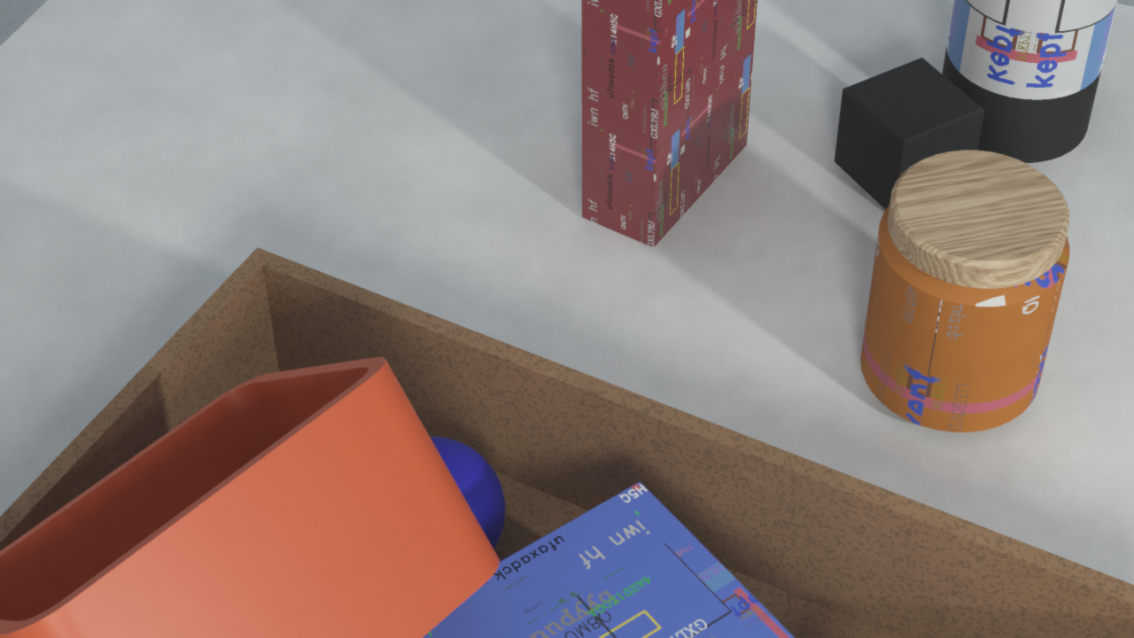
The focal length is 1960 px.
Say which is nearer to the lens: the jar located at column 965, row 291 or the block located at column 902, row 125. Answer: The jar is closest.
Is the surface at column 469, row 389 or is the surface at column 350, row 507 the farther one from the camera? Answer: The surface at column 469, row 389 is more distant.
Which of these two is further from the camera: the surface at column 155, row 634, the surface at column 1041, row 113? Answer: The more distant is the surface at column 1041, row 113.
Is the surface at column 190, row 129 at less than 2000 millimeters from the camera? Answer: Yes.
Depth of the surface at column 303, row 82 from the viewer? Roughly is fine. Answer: It's roughly 1019 millimeters from the lens.
